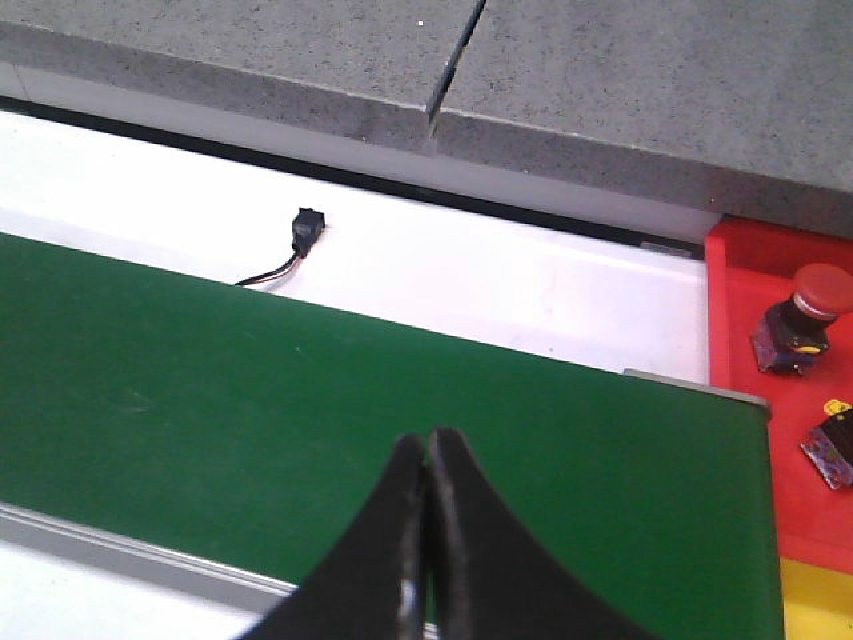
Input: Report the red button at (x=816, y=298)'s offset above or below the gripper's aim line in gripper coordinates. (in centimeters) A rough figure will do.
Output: 6 centimeters down
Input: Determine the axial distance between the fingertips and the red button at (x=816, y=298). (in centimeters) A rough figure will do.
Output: 27 centimeters
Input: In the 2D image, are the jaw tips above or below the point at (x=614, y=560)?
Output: Above
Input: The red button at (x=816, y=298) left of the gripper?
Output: No
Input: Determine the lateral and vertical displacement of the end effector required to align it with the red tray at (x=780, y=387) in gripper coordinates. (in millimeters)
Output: 230 millimeters right; 133 millimeters down
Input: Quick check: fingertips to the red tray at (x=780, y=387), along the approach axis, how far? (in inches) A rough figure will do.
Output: 12 inches
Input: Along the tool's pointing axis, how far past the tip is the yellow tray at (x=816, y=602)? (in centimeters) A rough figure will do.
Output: 18 centimeters
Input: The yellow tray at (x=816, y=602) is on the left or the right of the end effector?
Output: Right
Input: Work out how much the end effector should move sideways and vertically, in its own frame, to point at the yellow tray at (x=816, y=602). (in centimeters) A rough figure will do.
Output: 20 centimeters right; 20 centimeters down
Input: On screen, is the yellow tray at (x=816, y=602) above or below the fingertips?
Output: Below
